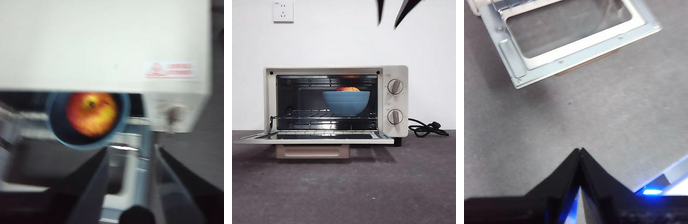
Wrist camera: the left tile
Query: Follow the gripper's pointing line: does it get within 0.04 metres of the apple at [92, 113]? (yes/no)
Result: no
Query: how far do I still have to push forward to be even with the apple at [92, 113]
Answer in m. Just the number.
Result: 0.153
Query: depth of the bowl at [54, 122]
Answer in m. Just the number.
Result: 0.303
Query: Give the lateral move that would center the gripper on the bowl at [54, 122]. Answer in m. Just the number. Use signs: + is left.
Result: 0.113
